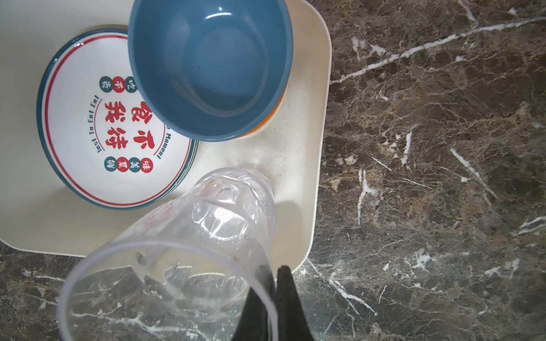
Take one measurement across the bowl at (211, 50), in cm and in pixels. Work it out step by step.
Real size: about 11.2 cm
Opposite edges: (132, 70), (289, 70)
Size in the image = 289 - 132 = 157 px
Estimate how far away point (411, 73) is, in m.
0.237
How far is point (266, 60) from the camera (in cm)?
15.3
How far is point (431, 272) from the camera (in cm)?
25.9
